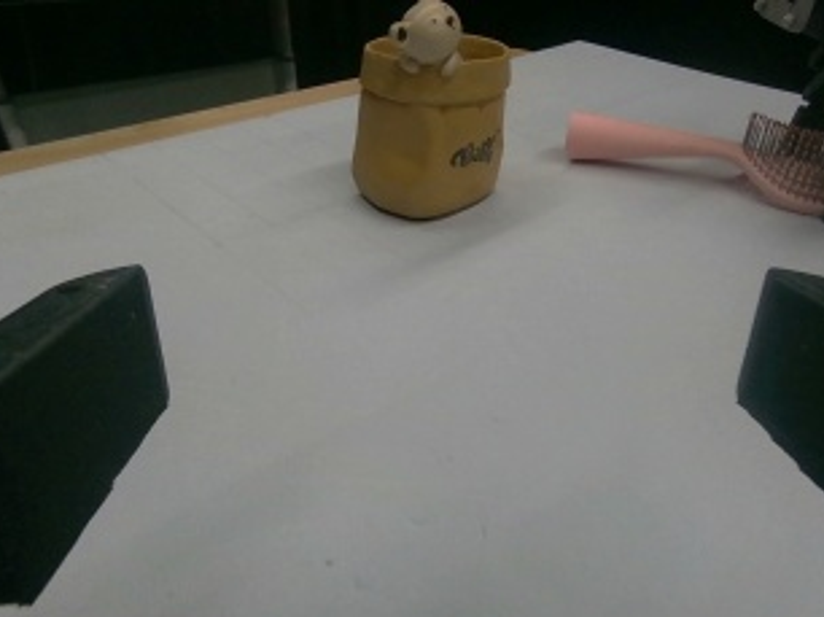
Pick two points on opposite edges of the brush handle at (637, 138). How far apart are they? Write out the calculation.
Physical span ≈ 9.4 cm
Edges: (569, 136), (728, 142)
Span in pixels = √((728 - 569)² + (142 - 136)²) = 159 px
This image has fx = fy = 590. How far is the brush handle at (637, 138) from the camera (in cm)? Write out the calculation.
Distance from the camera = focal length × physical span / span in pixels = 590 × 9.4 / 159 = 34.9 cm
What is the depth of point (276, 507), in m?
0.168
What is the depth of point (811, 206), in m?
0.329
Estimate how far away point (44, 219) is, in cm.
29.8
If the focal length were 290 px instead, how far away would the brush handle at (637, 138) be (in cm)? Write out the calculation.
Distance from the camera = focal length × physical span / span in pixels = 290 × 9.4 / 159 = 17.1 cm
